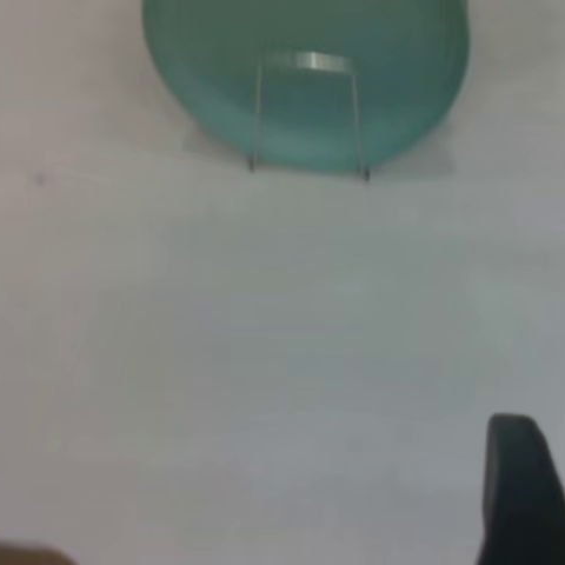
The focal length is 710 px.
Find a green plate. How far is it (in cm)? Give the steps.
Position in the image: (230, 55)
Endpoints: (168, 85), (459, 85)
Apparent span = 459 - 168 = 291 px
Physical span ≈ 21.0 cm
Distance = focal length × physical span / apparent span = 710 × 21.0 / 291 = 51.2 cm
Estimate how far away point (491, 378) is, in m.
0.460
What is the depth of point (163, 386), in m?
0.445
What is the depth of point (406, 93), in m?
0.531
